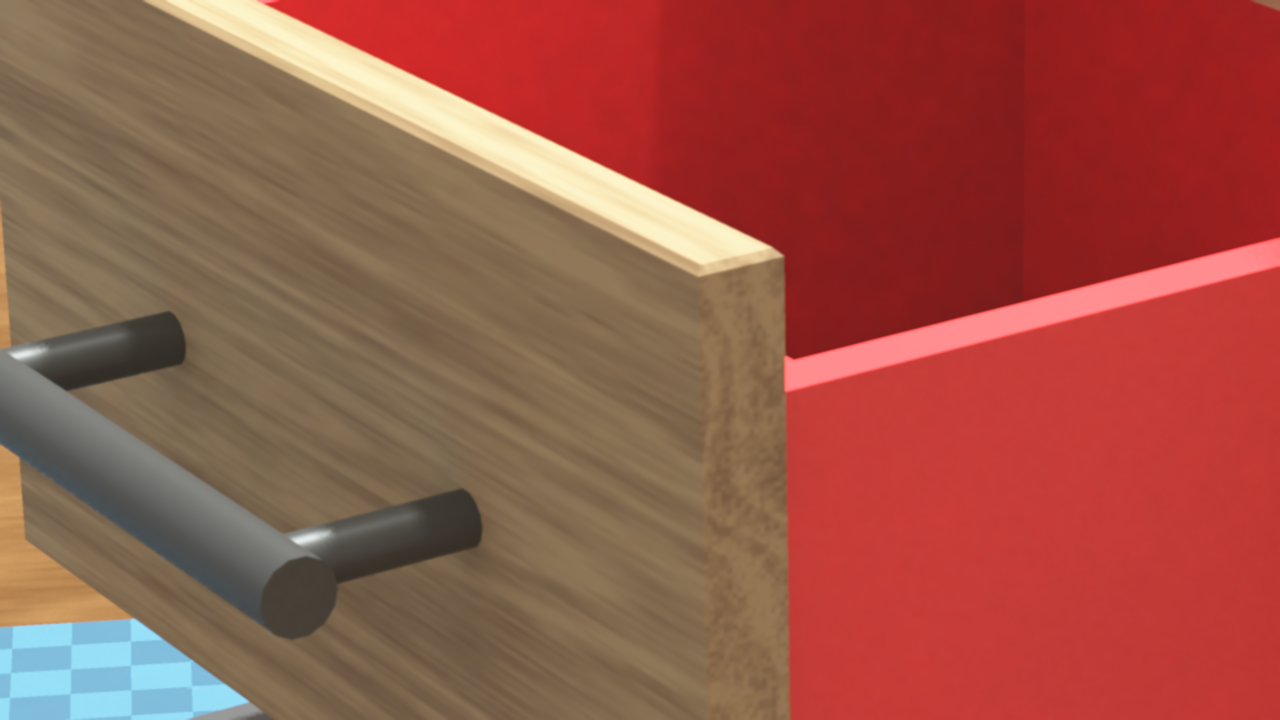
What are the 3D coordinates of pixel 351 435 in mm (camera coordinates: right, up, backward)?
(-38, -10, -640)

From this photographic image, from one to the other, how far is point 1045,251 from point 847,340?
39mm

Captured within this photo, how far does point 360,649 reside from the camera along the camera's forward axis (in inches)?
25.63

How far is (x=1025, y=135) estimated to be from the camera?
2.676ft

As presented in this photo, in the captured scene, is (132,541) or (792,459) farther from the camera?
(132,541)

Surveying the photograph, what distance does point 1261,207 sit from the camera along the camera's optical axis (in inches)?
30.11

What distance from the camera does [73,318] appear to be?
710 mm

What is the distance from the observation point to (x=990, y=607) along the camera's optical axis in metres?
0.597

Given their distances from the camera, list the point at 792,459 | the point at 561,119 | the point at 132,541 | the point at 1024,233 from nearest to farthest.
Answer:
1. the point at 792,459
2. the point at 132,541
3. the point at 561,119
4. the point at 1024,233

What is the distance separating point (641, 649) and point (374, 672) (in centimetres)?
7.4

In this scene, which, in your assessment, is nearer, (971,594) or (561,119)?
(971,594)

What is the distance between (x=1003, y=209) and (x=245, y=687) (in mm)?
192

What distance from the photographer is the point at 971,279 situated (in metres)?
0.819

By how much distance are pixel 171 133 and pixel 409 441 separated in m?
0.069

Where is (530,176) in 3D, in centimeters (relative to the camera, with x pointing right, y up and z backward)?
(-1.3, 2.2, -58.7)

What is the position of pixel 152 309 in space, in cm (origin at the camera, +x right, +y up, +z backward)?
(-7.0, 0.7, -68.5)

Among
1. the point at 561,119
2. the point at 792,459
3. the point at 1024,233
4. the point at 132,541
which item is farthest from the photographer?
the point at 1024,233

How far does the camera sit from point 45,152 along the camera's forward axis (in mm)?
706

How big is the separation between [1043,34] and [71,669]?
0.312m

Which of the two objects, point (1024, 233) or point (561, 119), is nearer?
point (561, 119)

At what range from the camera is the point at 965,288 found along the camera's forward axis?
81.9cm

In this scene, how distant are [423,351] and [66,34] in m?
0.102

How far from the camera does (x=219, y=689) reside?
1.011m
